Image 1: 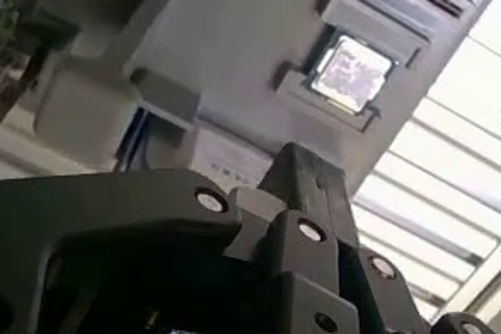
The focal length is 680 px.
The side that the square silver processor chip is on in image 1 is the right.
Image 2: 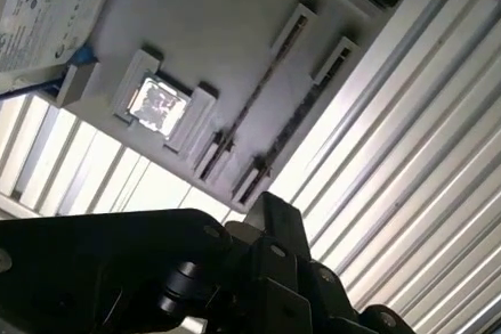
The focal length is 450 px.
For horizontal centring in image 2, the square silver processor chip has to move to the right.
